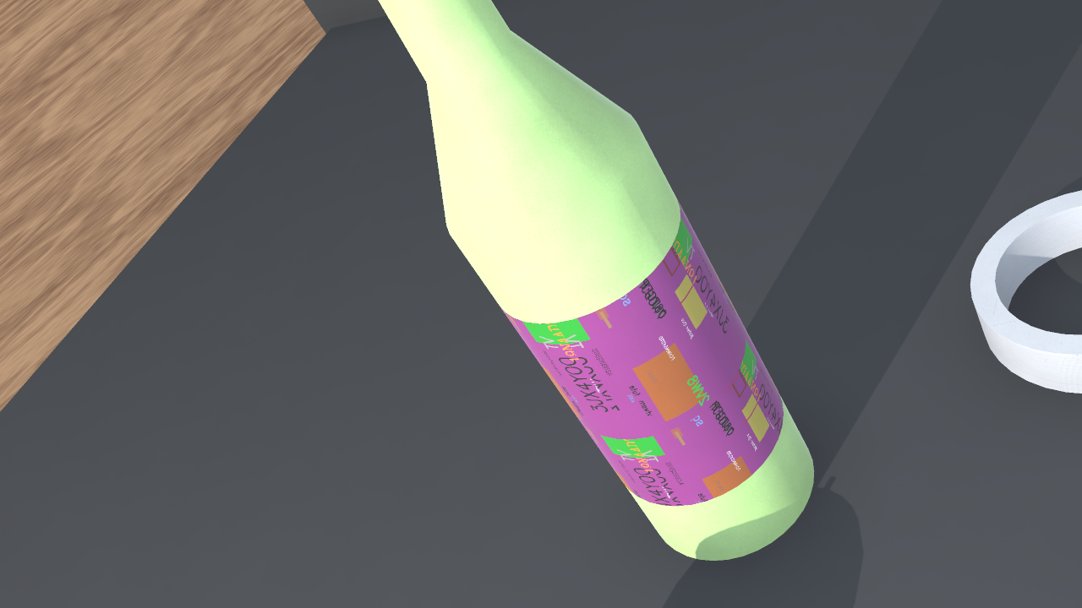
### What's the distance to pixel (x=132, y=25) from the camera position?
236.3 cm

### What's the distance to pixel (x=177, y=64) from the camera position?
244.0 cm

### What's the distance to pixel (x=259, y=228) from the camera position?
92.1 cm

